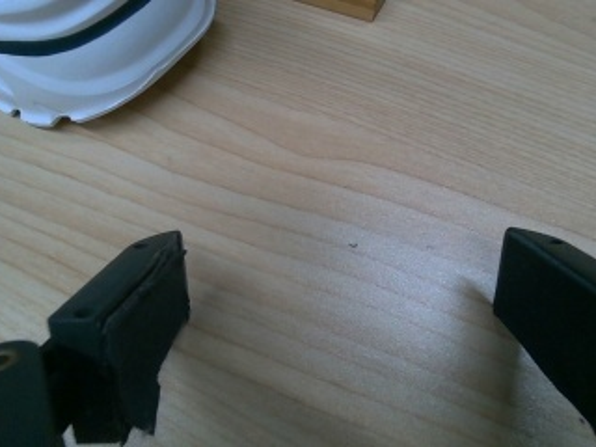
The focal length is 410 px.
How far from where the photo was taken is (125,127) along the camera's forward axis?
13.2 cm

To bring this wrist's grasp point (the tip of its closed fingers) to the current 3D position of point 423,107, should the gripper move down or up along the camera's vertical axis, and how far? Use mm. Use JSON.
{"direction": "up", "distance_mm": 45}

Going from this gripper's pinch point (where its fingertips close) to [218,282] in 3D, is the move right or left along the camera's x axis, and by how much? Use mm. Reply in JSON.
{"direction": "left", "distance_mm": 32}

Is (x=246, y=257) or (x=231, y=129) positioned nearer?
(x=246, y=257)

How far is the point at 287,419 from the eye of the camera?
9.0 centimetres

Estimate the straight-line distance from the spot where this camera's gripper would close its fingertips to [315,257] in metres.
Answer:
0.008

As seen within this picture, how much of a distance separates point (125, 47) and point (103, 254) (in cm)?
5.8

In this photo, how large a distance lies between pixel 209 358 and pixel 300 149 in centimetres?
6.6

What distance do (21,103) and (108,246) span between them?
5.6 cm

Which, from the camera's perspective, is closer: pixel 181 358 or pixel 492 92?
pixel 181 358

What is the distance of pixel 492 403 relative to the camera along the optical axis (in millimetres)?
90

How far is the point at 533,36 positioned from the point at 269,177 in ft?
0.38

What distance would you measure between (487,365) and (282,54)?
12.0 cm

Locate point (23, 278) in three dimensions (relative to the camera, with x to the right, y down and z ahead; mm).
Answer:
(-72, 15, 108)

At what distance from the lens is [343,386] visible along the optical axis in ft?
0.30

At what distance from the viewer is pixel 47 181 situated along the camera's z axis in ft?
0.40

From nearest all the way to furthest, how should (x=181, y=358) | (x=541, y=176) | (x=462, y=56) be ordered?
(x=181, y=358) → (x=541, y=176) → (x=462, y=56)

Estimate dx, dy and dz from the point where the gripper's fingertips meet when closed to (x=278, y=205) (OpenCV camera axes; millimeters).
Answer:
(-17, -12, 5)

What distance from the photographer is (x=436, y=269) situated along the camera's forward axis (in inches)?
4.18

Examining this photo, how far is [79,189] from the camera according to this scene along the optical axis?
0.398ft

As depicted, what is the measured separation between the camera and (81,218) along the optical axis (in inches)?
4.59

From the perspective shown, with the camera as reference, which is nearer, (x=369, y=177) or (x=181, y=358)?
(x=181, y=358)

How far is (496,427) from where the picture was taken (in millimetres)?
88

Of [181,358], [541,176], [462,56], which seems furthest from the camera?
[462,56]

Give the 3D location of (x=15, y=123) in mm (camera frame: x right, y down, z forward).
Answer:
(-92, -33, 134)

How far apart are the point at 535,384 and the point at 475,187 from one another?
0.180ft

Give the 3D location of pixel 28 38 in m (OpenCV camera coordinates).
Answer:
(-0.070, -0.049, 0.107)
